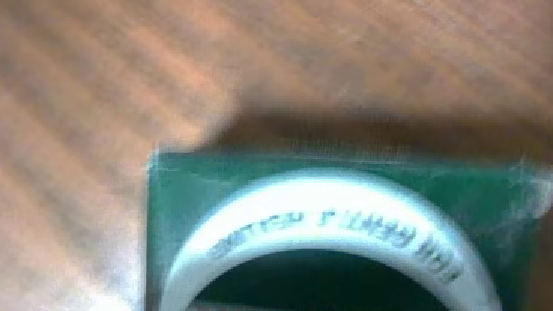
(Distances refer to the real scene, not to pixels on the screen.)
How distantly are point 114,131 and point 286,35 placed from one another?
1.71 inches

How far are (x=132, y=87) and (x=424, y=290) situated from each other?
0.07 meters

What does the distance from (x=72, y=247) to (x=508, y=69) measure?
0.331 ft

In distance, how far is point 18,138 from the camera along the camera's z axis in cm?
11.4

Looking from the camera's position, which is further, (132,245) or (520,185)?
(132,245)

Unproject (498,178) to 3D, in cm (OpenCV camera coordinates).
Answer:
(3.5, 0.4, 7.6)

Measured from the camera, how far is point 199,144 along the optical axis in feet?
0.35

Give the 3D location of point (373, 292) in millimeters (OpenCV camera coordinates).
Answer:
(15, 21, 74)

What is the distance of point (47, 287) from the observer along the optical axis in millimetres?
113

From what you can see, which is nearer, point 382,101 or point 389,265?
point 389,265

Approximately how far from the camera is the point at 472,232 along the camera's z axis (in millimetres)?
75

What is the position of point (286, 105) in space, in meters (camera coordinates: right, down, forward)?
(0.002, -0.010, 0.103)

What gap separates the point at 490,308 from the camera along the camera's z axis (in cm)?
7.2

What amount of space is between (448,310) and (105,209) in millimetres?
76

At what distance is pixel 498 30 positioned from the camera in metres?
0.10

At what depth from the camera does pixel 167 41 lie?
0.355ft

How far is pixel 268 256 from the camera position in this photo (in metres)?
0.08

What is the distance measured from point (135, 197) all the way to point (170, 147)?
1.4 cm

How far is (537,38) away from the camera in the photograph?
0.310 ft

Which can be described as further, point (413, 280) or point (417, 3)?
point (417, 3)

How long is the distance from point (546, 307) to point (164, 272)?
7.4cm
